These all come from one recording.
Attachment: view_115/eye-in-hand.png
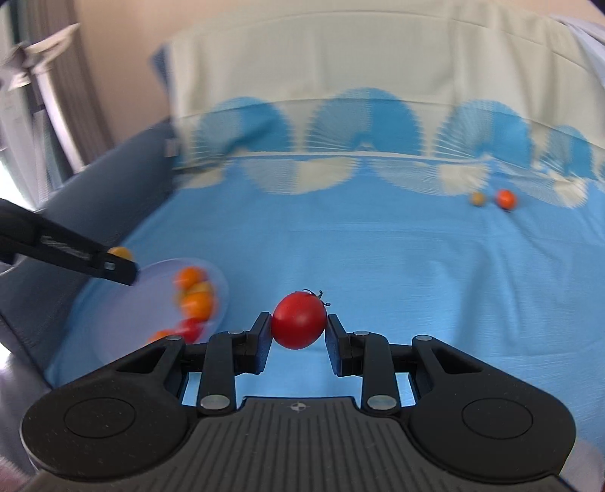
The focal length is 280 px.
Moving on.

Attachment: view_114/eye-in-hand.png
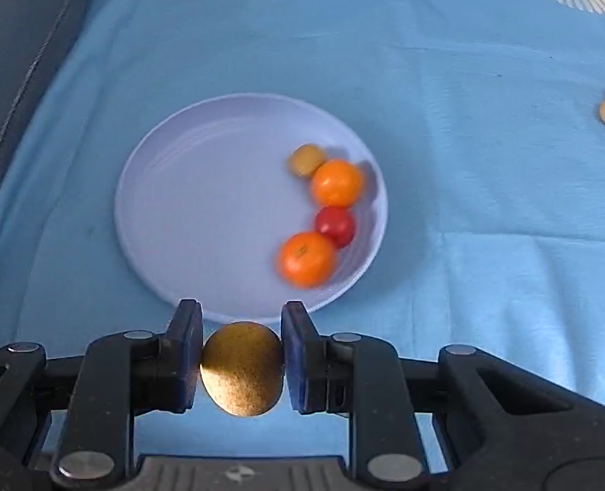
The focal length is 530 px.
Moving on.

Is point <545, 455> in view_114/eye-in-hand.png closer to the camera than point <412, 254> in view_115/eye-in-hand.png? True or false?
True.
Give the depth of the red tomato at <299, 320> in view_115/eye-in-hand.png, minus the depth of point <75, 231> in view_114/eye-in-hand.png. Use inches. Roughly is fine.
-10 inches.
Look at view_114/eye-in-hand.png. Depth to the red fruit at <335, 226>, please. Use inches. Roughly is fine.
Around 14 inches.
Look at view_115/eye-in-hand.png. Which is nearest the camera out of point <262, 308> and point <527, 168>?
Point <262, 308>.
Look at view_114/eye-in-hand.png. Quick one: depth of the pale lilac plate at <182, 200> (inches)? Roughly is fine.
Around 15 inches.
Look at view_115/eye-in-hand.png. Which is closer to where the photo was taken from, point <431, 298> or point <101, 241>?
Point <431, 298>.
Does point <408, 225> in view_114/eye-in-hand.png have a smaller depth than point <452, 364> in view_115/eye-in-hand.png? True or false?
False.
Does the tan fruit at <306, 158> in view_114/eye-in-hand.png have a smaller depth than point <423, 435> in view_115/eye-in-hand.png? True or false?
False.
